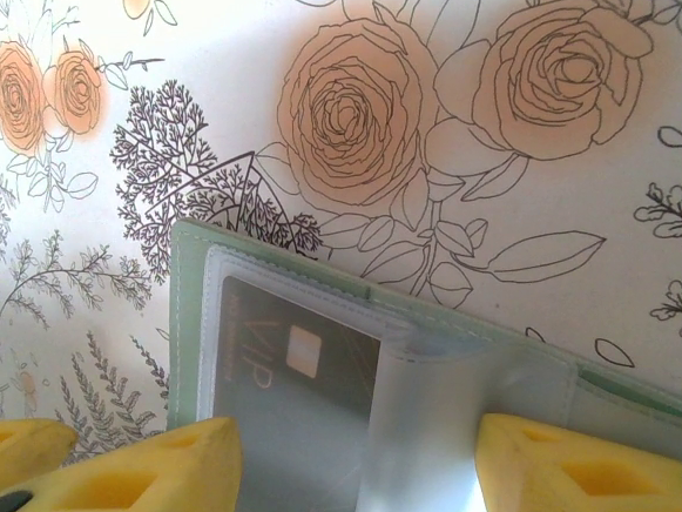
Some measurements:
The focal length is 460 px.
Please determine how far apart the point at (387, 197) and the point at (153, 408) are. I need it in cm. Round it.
12
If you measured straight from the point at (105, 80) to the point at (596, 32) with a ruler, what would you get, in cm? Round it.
14
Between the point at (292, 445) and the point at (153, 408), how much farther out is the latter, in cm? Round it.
5
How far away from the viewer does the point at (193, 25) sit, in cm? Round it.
12
